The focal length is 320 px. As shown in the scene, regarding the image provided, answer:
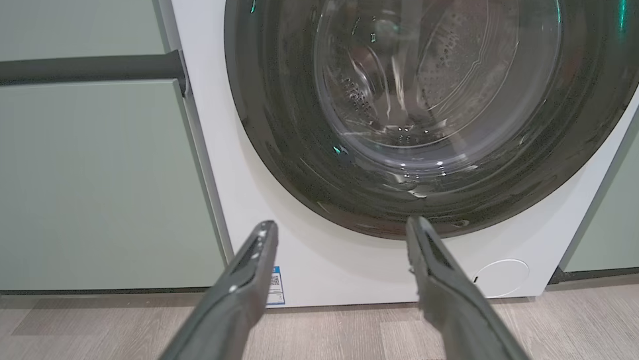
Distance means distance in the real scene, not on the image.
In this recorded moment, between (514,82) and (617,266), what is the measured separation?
20.50 inches

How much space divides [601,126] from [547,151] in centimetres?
6.8

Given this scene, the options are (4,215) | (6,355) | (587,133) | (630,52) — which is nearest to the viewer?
(630,52)

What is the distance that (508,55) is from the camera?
0.40 m

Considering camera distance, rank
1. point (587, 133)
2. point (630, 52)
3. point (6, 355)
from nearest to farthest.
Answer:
point (630, 52)
point (587, 133)
point (6, 355)

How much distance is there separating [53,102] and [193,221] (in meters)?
0.24

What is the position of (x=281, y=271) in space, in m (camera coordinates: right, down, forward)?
(-0.070, 0.167, 0.589)

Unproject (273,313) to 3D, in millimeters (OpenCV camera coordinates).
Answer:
(-99, 284, 678)

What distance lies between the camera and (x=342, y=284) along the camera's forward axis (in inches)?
23.83

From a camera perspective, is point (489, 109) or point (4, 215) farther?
point (4, 215)

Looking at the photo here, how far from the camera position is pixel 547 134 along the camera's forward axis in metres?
0.41

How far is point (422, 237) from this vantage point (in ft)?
0.29

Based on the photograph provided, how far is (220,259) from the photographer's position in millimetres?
598

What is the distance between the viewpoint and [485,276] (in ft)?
1.94

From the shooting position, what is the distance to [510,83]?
0.42m

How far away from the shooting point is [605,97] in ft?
1.21

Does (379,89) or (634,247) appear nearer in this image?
(379,89)

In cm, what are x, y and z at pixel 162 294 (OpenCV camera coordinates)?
(-36.1, 26.4, 75.5)

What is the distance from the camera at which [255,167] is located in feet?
1.56

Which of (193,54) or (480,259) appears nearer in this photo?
(193,54)

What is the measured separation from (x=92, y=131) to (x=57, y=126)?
0.158 ft

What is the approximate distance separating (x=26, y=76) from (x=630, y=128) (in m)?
0.86

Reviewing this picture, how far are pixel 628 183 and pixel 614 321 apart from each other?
0.33m
